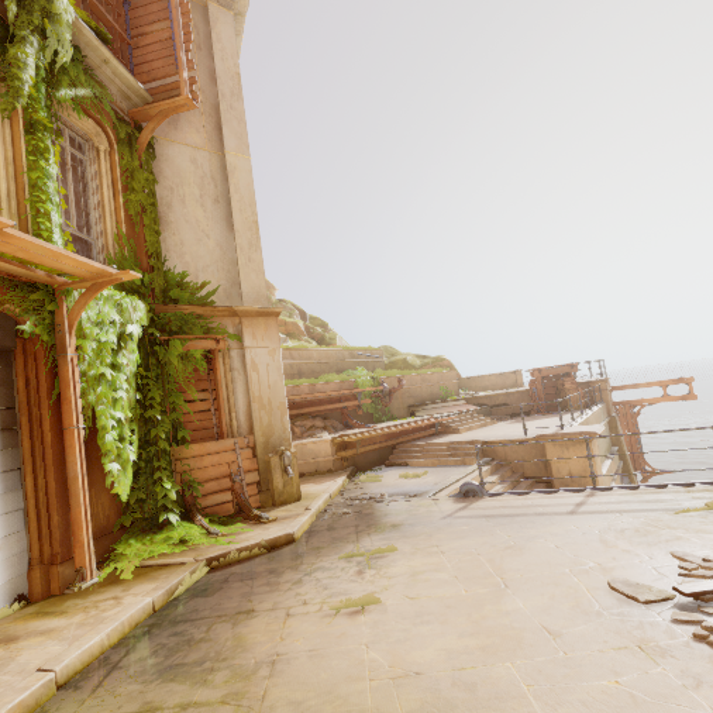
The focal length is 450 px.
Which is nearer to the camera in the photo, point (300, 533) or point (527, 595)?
point (527, 595)

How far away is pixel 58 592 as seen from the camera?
235 inches

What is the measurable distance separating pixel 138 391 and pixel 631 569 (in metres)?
7.99

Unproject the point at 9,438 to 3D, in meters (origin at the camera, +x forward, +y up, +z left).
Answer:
(5.91, -1.12, 4.69)

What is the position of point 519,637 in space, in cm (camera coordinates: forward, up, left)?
(396, -250, -144)

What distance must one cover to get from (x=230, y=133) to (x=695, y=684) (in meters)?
12.3

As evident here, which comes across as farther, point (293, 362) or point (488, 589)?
point (293, 362)

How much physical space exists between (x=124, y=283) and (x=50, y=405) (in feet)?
9.68

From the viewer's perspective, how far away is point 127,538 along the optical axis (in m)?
7.50

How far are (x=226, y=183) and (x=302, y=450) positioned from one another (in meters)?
7.72

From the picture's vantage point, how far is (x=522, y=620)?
423 cm

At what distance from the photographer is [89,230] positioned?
28.1 feet

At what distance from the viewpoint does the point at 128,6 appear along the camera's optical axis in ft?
32.2

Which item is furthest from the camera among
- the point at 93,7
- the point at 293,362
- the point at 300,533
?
the point at 293,362

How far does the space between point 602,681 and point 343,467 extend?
1100 cm

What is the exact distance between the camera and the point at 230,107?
11.2 metres

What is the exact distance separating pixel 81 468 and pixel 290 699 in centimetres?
478

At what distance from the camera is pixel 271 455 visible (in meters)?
9.87

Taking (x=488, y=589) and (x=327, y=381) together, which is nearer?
(x=488, y=589)

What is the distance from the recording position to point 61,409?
655cm

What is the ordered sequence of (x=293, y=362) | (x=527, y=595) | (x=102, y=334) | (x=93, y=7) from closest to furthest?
(x=527, y=595)
(x=102, y=334)
(x=93, y=7)
(x=293, y=362)

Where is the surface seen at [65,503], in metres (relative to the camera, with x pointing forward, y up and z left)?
(6.34, -2.14, 4.22)

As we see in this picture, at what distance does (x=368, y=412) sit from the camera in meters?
18.9
